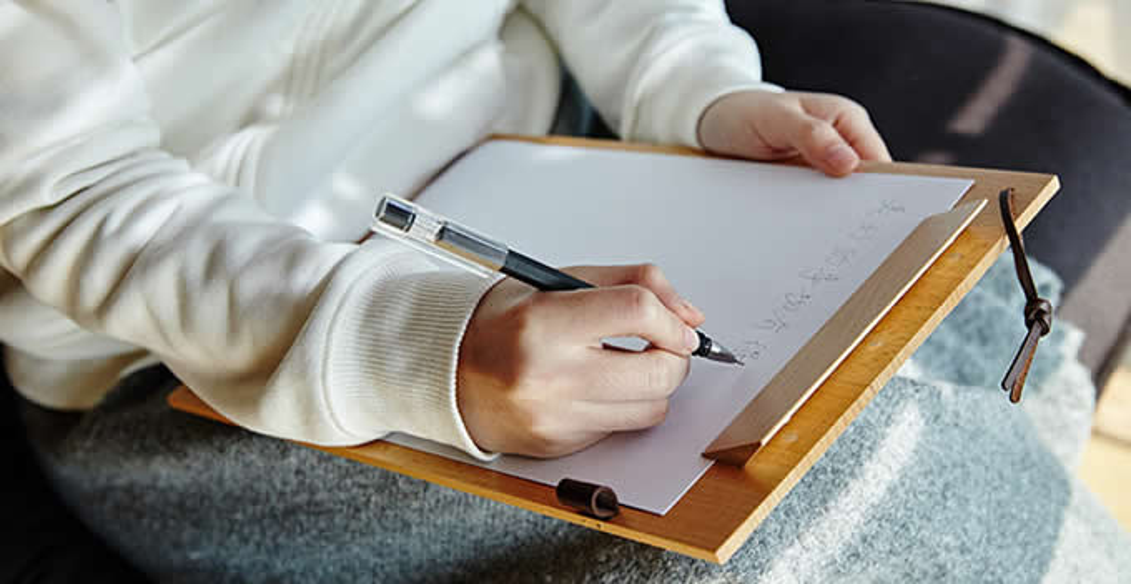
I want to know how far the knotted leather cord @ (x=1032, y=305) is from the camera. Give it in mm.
590
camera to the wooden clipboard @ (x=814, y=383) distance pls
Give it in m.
0.539
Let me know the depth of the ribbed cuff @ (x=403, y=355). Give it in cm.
57.4
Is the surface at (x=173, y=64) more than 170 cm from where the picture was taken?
no
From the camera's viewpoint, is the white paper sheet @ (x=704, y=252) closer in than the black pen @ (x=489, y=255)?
no
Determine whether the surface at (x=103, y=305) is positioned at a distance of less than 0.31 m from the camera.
no
